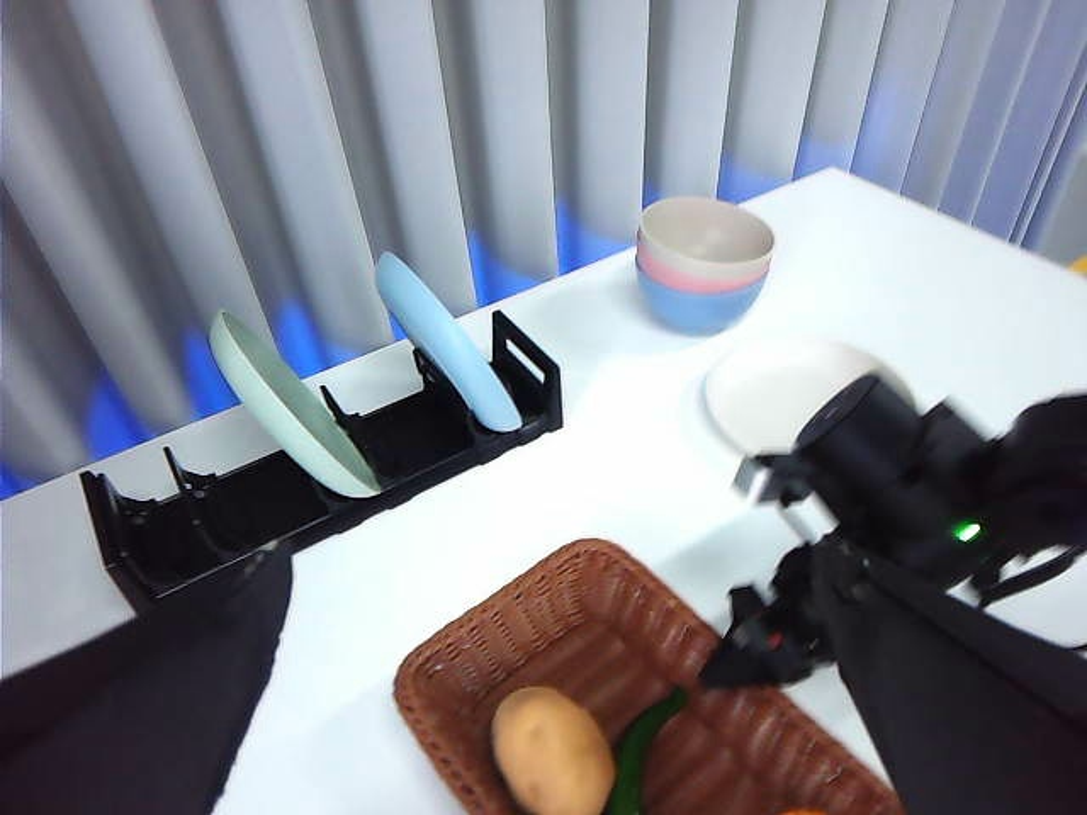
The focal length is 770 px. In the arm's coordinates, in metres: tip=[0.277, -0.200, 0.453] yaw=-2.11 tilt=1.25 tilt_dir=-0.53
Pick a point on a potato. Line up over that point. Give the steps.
Potato: pixel (552, 754)
Going straight down, the gripper lands: below the picture
Error right in the picture ~ -0.017 m
Error up in the picture ~ 0.143 m
Picture right, in the arm's axes = (cos(yaw), sin(yaw)) = (cos(-2.11), sin(-2.11)) = (-0.513, -0.858)
Picture up, in the arm's axes = (-sin(yaw), cos(yaw)) = (0.858, -0.513)
Move = error right * picture right + error up * picture up = -0.017 * (-0.513, -0.858) + 0.143 * (0.858, -0.513) = (0.131, -0.059) m
Target = tip + move = (0.277, -0.200) + (0.131, -0.059) = (0.408, -0.259) m
Distance to move = sqrt(0.131**2 + (-0.059)**2) = 0.144 m
Already lined up (within 0.02 m)? 0.144 >= 0.02, so no
